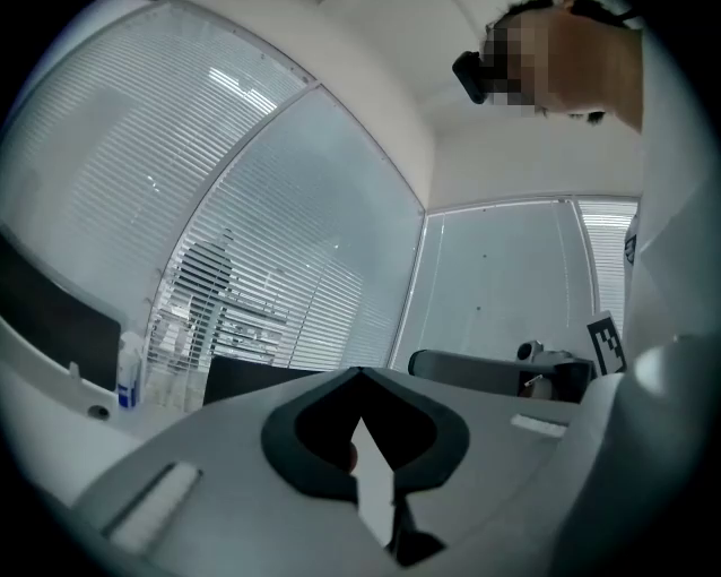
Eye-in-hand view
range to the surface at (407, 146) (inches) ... 44.4
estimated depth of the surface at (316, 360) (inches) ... 28.1
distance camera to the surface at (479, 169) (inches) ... 45.1
